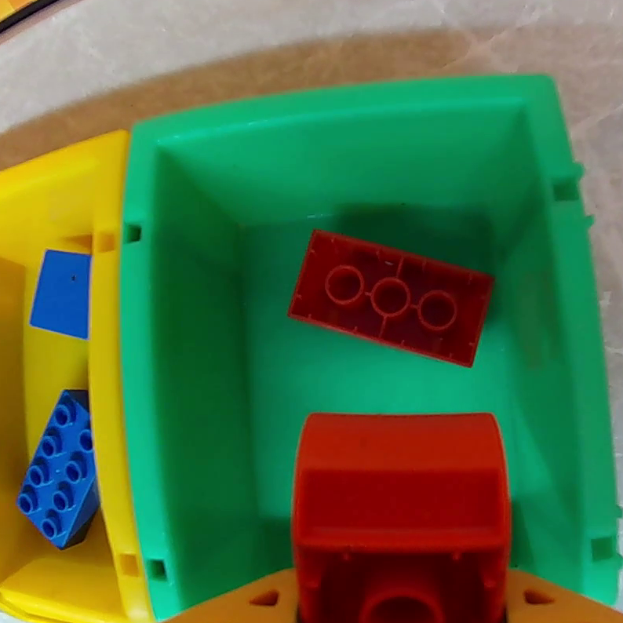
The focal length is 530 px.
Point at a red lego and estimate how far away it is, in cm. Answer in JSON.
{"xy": [378, 293], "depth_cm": 17.7}
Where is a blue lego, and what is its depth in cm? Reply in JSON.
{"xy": [60, 307], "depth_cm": 17.3}
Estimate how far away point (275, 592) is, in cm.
7.7
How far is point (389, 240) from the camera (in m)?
0.199
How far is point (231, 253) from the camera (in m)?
0.188
